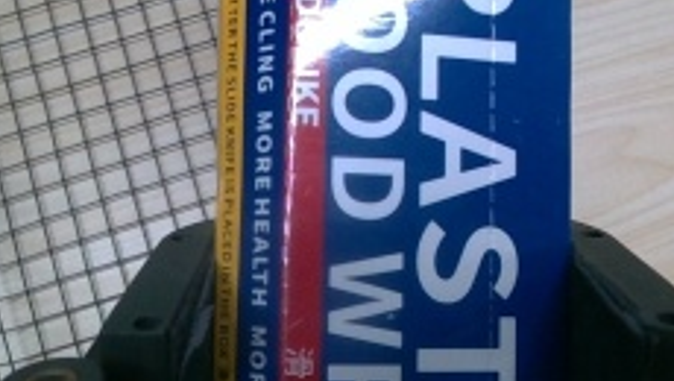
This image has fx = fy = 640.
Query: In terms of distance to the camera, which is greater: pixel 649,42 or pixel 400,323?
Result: pixel 649,42
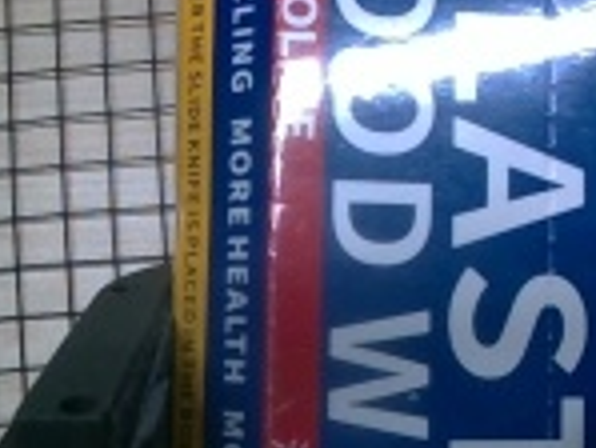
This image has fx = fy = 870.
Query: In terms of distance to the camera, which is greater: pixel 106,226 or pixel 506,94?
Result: pixel 106,226
